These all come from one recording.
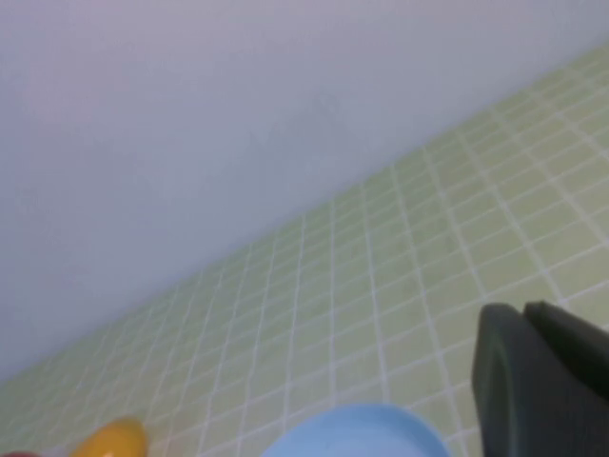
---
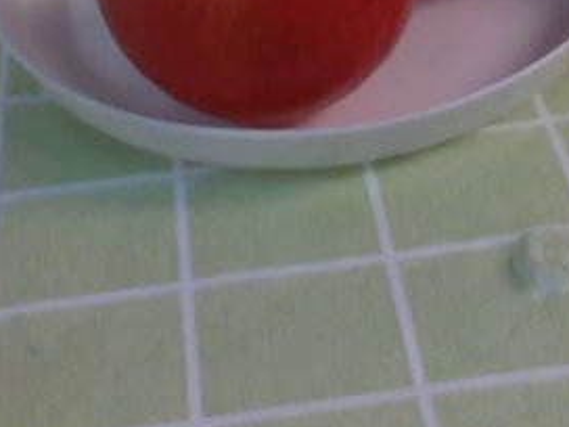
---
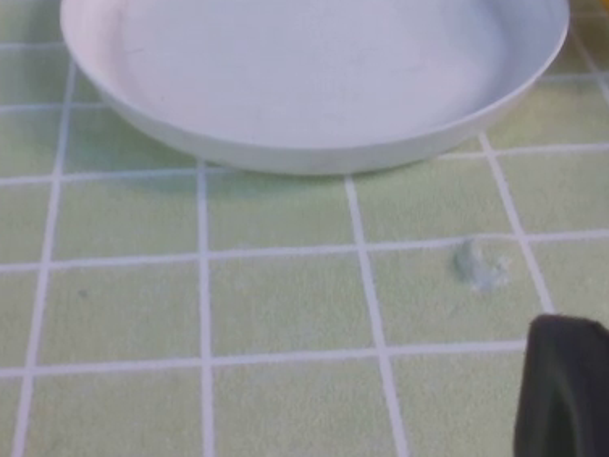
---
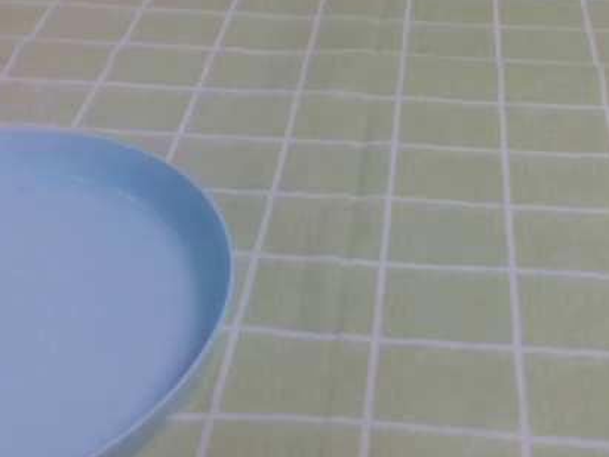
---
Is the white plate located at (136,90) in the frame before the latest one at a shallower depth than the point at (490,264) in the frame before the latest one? no
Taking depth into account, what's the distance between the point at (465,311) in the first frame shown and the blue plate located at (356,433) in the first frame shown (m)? 0.132 m
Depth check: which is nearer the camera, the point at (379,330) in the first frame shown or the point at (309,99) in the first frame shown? the point at (379,330) in the first frame shown
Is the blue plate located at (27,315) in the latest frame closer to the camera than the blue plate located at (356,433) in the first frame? yes
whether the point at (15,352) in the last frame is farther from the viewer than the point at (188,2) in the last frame no
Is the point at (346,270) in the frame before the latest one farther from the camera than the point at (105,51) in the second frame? no
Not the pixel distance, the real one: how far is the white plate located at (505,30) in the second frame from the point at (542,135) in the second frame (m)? 0.041 m
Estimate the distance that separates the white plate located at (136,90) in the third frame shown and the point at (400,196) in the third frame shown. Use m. 0.105 m
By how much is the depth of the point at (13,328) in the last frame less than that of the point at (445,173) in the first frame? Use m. 0.363 m
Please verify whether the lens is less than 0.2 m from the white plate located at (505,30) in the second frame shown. no
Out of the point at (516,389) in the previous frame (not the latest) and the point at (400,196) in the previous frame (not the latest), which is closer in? the point at (516,389) in the previous frame (not the latest)
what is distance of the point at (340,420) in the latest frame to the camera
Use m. 0.289 m
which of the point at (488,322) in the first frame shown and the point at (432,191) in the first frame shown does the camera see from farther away the point at (432,191) in the first frame shown
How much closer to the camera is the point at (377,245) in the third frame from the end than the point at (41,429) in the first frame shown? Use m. 0.508 m
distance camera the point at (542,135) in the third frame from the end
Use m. 0.321 m
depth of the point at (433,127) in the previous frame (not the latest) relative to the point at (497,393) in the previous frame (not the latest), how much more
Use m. 0.073 m
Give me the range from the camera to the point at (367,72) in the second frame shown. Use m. 0.305 m
